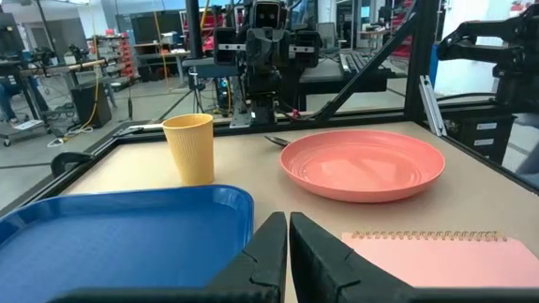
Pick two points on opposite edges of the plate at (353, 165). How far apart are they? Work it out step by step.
Real size ≈ 22.7 cm
Edges: (282, 166), (443, 166)
Size in pixels = 443 − 282 = 161 px
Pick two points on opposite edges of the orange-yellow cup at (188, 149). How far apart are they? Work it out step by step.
Real size ≈ 6.5 cm
Edges: (171, 150), (213, 148)
Size in pixels = √((213 − 171)² + (150 − 148)²) = 42 px
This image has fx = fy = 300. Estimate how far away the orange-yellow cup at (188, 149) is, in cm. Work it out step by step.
Depth = focal length × real size / size in pixels = 300 × 6.5 / 42 = 46.4 cm
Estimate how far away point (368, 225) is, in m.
0.358
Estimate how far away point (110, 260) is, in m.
0.347
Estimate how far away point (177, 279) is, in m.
0.313
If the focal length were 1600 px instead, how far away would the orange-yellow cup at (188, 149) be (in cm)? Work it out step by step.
Depth = focal length × real size / size in pixels = 1600 × 6.5 / 42 = 247.6 cm
